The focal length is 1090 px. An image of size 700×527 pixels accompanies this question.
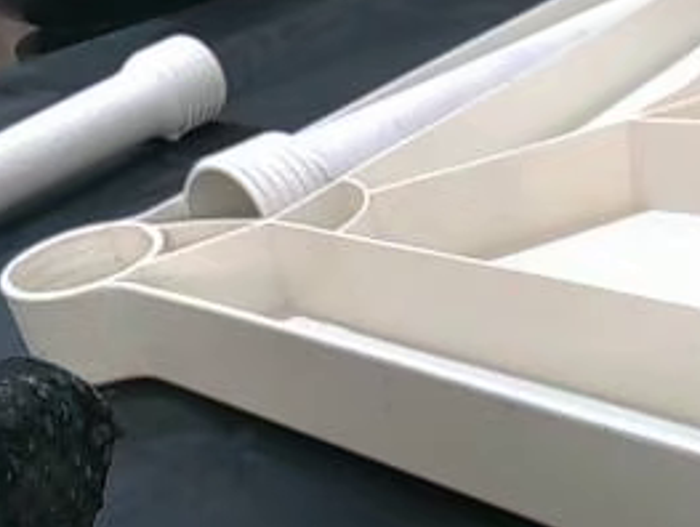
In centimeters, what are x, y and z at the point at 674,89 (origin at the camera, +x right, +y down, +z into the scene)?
(14.1, -7.5, 47.1)

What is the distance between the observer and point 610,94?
0.47 metres

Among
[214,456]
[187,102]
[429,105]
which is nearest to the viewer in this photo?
[214,456]

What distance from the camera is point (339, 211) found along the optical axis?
0.38m

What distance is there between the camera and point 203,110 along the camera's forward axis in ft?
1.89

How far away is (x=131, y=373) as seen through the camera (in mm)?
353

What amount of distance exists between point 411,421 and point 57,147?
1.022 feet

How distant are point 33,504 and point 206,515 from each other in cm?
21.3

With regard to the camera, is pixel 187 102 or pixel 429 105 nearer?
pixel 429 105

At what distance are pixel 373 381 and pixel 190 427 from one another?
3.03 inches

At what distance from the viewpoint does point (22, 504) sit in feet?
0.27

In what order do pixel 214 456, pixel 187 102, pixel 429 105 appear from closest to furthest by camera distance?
pixel 214 456
pixel 429 105
pixel 187 102

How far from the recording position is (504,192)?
37.6 centimetres

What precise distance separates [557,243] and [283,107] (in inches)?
9.88

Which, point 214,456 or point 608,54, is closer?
point 214,456

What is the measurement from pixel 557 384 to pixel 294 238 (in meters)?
0.10

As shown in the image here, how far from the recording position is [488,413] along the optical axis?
9.84 inches

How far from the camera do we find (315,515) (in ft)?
0.92

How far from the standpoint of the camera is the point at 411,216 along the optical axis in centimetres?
36.8

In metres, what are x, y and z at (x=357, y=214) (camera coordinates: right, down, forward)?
(0.003, -0.016, 0.360)

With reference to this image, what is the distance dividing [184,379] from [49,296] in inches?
2.13

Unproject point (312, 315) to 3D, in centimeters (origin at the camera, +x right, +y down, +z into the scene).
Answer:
(-1.2, 1.7, 35.3)
